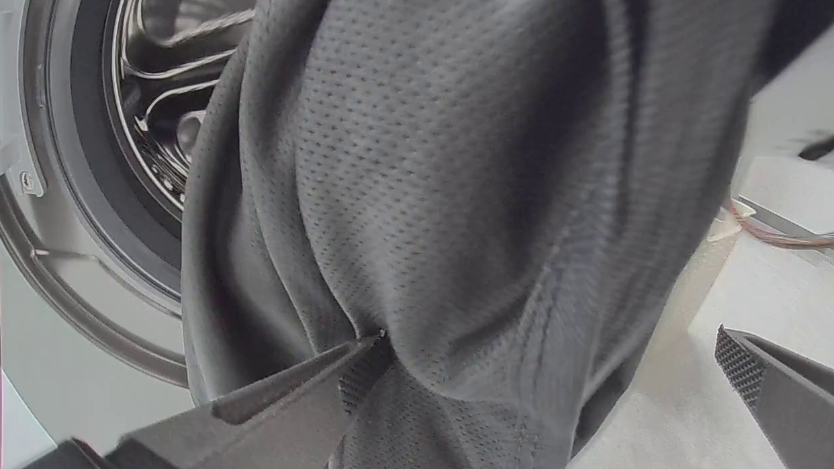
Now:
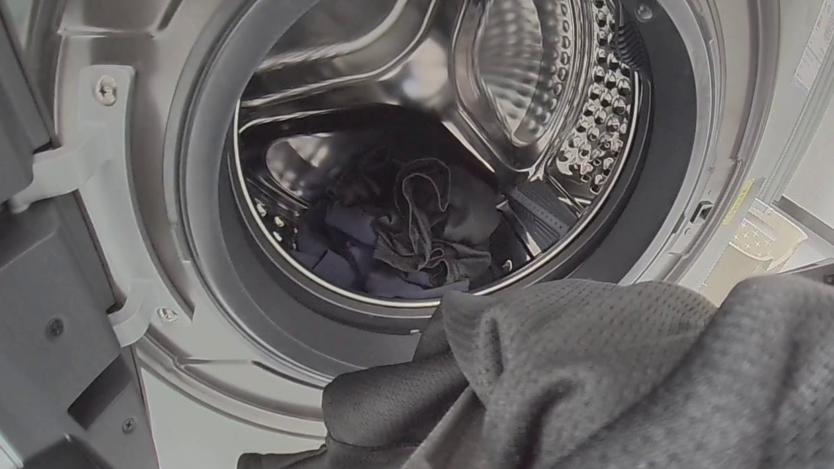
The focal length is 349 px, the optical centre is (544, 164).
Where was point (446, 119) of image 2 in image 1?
hidden
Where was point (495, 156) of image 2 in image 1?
hidden
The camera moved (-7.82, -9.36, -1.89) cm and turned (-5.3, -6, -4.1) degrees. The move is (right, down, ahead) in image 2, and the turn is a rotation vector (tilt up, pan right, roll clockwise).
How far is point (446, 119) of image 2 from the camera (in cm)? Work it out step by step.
Match in image 1: hidden, so can't triangulate
Depth ~ 44.0 cm
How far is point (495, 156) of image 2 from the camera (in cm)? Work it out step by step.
Match in image 1: hidden, so can't triangulate
Depth ~ 51.2 cm
